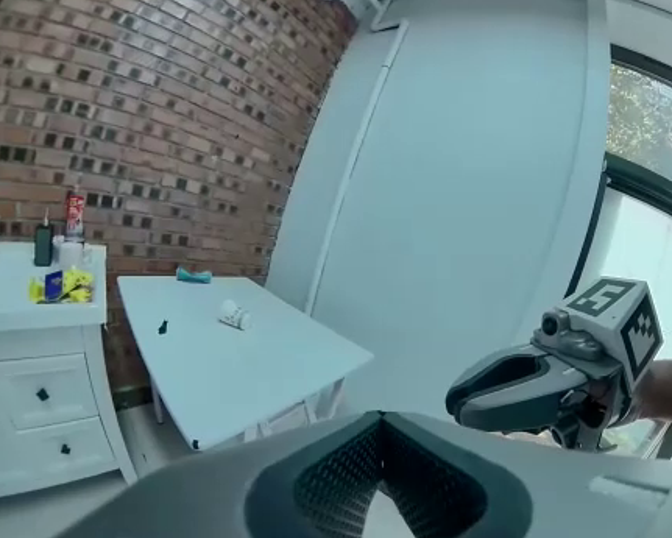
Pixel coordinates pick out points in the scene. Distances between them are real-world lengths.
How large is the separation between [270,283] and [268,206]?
441mm

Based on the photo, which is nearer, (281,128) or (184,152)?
(184,152)

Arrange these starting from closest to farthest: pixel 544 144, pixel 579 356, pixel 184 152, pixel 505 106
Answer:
pixel 579 356, pixel 544 144, pixel 505 106, pixel 184 152

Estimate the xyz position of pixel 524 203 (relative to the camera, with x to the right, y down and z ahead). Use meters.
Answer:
(0.605, -0.238, 0.619)

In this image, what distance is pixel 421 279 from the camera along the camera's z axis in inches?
32.96

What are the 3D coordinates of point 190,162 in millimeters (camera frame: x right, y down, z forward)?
(-638, -467, 956)

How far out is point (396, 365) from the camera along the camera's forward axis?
871mm

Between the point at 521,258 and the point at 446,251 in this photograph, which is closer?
the point at 521,258

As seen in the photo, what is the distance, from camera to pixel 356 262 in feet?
3.402

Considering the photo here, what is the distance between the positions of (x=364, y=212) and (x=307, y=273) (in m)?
0.425

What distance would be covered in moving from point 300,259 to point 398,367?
74.3 cm

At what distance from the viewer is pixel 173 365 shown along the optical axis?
441 millimetres

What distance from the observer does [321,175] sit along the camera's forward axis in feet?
4.018

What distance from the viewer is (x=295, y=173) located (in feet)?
4.458

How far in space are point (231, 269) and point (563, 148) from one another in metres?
1.549

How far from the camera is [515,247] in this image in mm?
630

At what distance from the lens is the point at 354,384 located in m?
0.996

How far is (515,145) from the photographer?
643 millimetres

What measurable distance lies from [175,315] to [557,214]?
47.49 inches

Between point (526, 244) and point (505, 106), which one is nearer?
point (526, 244)

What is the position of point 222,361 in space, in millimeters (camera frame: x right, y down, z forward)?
(-272, 206, 512)

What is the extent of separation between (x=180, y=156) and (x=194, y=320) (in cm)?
72.1

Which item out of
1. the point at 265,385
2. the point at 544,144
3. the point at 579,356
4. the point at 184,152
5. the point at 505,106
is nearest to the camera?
the point at 579,356
